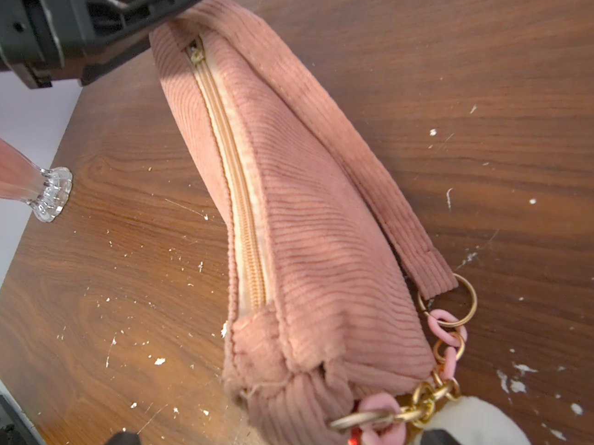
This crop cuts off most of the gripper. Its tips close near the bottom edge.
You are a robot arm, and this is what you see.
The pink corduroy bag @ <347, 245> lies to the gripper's right.
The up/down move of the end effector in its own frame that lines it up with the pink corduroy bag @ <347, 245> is 0.03 m up.
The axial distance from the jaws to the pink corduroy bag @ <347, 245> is 0.07 m.
